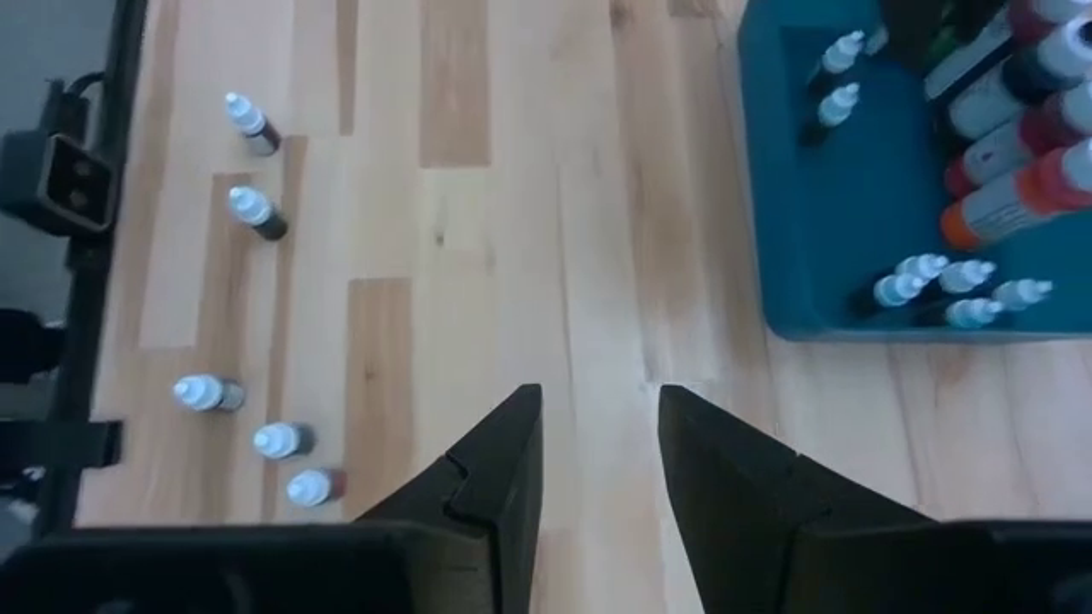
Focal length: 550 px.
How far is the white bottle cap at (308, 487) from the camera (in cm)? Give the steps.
Physical size ≈ 2.1 cm
Edge pixels: (287, 487), (331, 487)
Size in the image = 331 - 287 = 44 px
Distance = focal length × physical size / size in the image = 550 × 2.1 / 44 = 26.2 cm
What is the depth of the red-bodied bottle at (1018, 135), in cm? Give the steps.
Physical size ≈ 2.5 cm
Edge pixels: (1012, 121), (1030, 160)
Size in the image = √((1030 - 1012)² + (160 - 121)²) = 43 px
Distance = focal length × physical size / size in the image = 550 × 2.5 / 43 = 32.0 cm
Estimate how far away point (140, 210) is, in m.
0.34
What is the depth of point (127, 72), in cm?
36.5
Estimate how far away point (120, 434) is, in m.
0.31
